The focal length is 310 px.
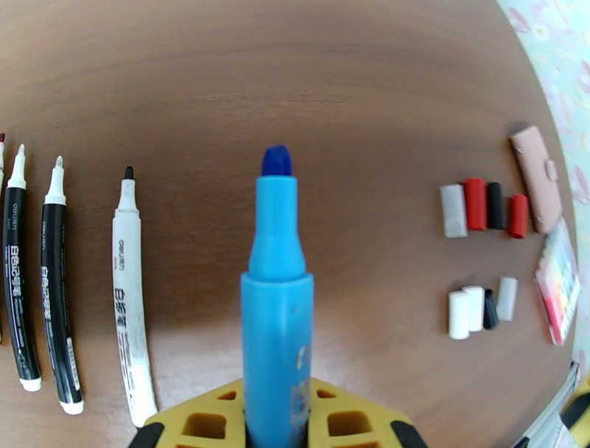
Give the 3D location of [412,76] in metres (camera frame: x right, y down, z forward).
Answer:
(0.104, -0.123, 0.203)

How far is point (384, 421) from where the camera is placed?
6.0 cm

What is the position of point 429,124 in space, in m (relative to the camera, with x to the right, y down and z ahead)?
(0.112, -0.081, 0.202)

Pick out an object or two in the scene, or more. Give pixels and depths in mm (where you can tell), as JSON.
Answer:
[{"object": "blue pen", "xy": [276, 309], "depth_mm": 53}, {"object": "multicoloured notepad", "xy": [558, 287]}, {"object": "white pen", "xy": [128, 294], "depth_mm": 131}, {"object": "pink wallet", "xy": [539, 176], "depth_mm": 227}]

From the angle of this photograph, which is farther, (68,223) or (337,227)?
(337,227)

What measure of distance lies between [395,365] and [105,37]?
0.288 m

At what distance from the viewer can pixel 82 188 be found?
0.140 m

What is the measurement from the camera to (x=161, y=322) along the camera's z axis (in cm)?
14.7

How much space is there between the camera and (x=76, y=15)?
140 millimetres

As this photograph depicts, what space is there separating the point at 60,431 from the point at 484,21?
23.67 inches

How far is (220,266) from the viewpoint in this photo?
157 millimetres

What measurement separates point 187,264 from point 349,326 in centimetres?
9.7

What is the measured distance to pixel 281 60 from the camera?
175 mm

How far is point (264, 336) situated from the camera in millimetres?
54

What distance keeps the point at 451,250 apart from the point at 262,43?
191 millimetres

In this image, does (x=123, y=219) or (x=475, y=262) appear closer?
(x=123, y=219)

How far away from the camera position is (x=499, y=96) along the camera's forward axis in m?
0.239

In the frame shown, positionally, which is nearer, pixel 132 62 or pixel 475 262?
pixel 132 62
